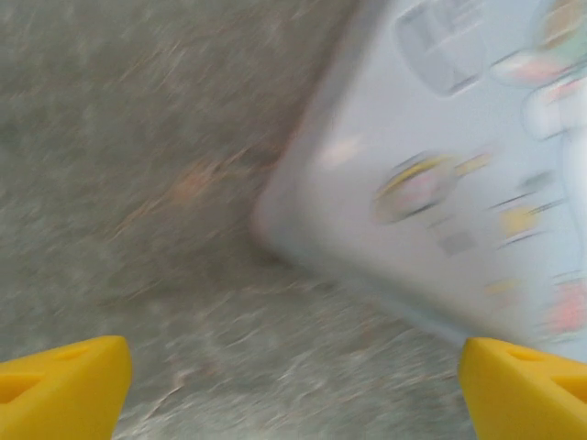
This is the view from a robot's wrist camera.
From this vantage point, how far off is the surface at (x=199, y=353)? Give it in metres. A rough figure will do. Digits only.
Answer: 0.14
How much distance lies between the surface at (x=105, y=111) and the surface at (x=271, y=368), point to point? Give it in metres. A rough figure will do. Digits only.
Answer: 0.12
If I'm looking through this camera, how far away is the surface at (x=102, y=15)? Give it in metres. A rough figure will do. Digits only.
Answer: 0.14
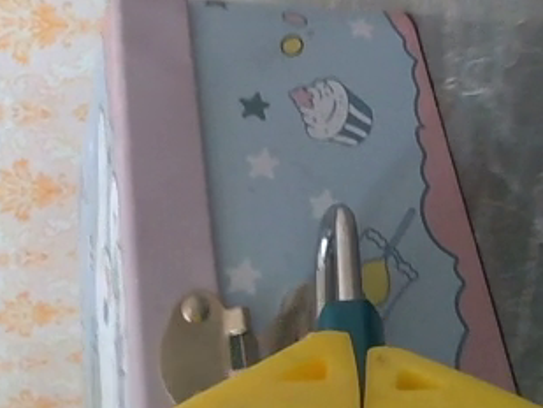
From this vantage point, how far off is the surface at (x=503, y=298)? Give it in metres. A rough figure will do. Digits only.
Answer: 0.15
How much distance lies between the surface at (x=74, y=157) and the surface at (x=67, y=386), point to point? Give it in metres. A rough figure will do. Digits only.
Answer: 0.29
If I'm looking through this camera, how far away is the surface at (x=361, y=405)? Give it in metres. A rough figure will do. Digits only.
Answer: 0.08
